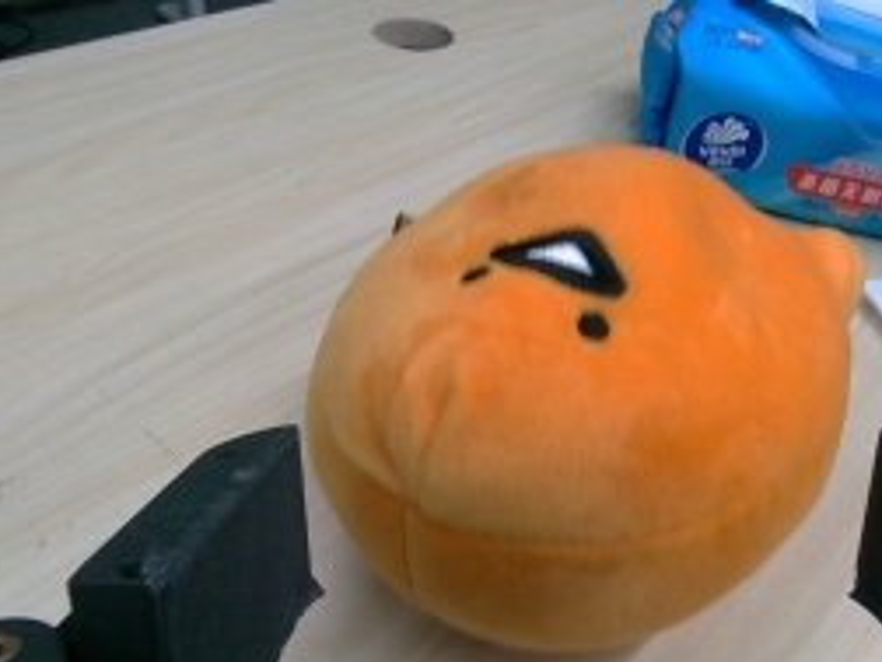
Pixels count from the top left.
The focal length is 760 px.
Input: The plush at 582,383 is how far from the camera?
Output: 13.3 centimetres.
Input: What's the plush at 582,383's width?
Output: 10.7 centimetres.
